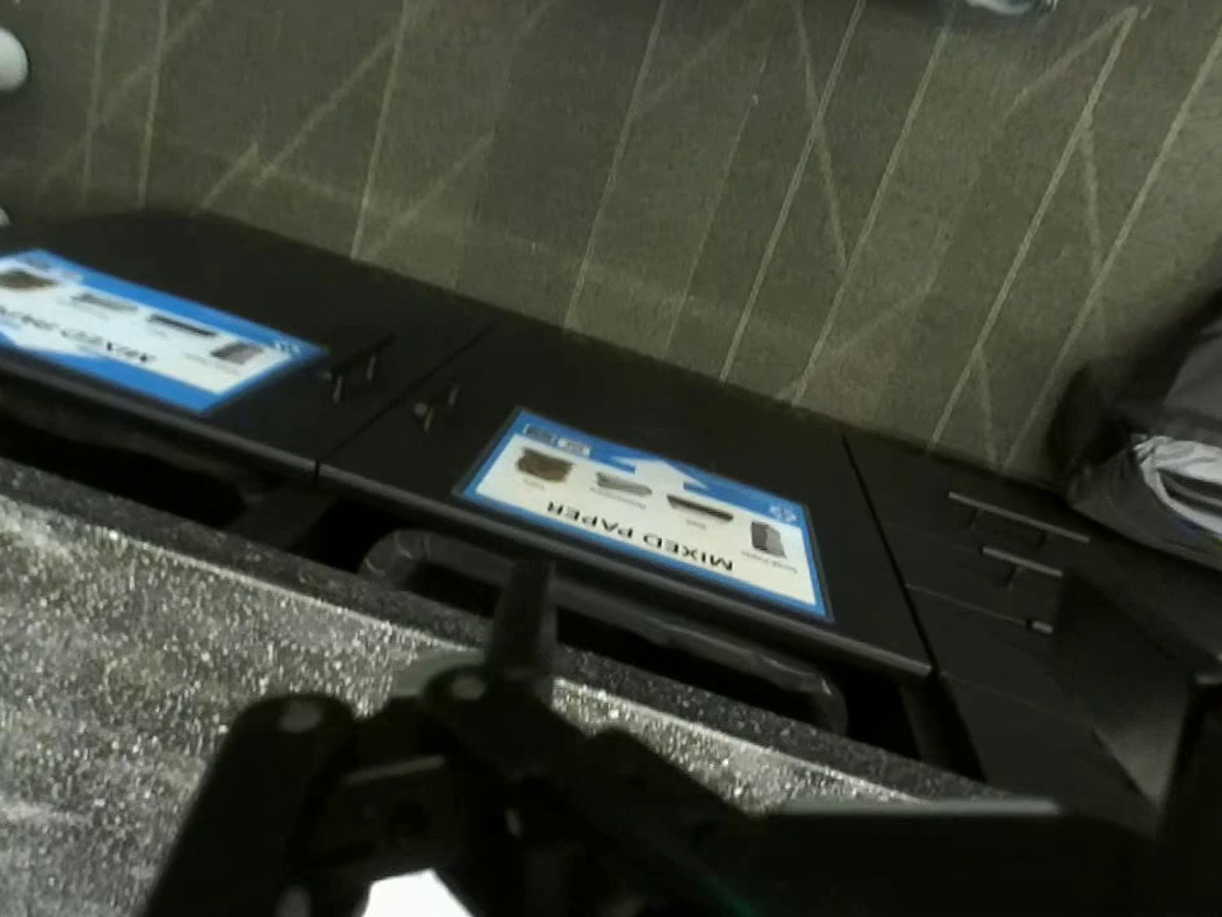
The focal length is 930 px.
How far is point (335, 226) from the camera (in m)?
1.269
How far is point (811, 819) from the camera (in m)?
0.096
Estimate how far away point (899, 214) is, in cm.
119.1
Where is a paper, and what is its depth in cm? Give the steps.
Position in the image: (640, 504)
Opposite edges: (490, 454), (816, 564)
Apparent size = √((816 - 490)² + (564 - 454)²) = 344 px
True size ≈ 27.9 cm
Distance from the camera = focal length × true size / apparent size = 930 × 27.9 / 344 = 75.4 cm
